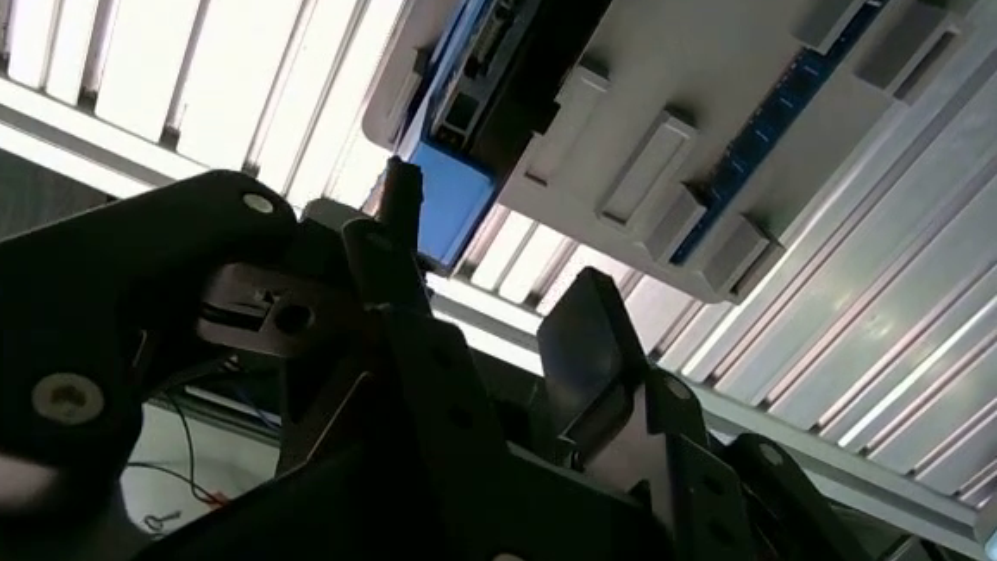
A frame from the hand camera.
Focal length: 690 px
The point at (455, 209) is 15.9 centimeters above the table.
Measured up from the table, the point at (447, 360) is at 23.9 centimeters.
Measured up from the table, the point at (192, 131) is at 0.0 centimeters.
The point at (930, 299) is 0.0 centimeters above the table.
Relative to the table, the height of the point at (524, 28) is 15.4 centimeters.
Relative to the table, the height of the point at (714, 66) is 1.7 centimeters.
